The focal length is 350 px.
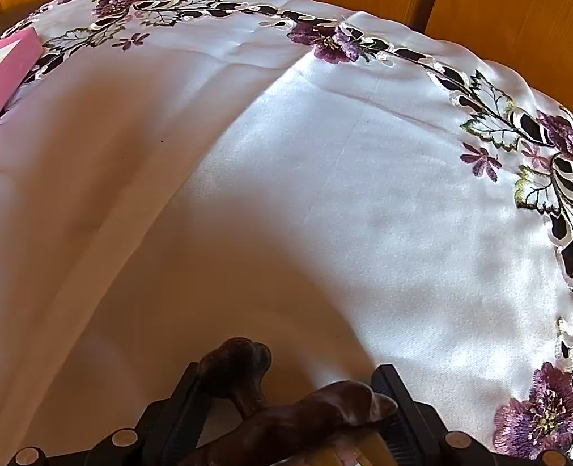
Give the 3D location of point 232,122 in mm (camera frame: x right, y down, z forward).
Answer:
(-28, -59, 177)

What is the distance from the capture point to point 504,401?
0.114m

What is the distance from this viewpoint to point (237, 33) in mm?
233

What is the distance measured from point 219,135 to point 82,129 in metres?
0.084

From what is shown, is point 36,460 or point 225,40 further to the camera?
point 225,40

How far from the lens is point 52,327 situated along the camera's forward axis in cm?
11.4

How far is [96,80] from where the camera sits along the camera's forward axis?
19.6 cm

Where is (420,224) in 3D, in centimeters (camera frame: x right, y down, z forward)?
(6.3, -0.5, 15.6)

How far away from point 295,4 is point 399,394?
0.320 m

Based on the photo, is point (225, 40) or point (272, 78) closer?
point (272, 78)

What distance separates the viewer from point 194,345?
0.388 ft

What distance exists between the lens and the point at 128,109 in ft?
0.592

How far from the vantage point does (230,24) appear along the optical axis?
24.1 centimetres

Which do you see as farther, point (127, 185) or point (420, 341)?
point (127, 185)

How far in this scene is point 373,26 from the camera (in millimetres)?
261

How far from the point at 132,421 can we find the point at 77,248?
0.077m

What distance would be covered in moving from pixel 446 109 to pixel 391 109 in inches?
1.72

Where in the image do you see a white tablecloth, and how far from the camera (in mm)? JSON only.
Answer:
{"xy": [298, 177], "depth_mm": 163}
